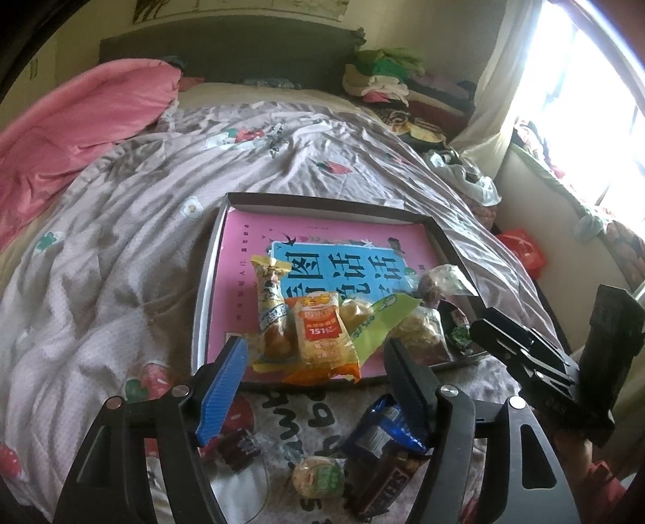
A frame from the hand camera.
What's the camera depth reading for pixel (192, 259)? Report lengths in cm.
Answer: 22.8 centimeters
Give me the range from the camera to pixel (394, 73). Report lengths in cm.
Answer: 120.2 centimeters
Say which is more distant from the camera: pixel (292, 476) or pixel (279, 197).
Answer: Pixel (279, 197)
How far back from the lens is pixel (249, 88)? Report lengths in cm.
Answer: 116.6 centimeters
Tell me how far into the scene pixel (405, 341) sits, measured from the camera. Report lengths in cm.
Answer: 20.9 centimeters
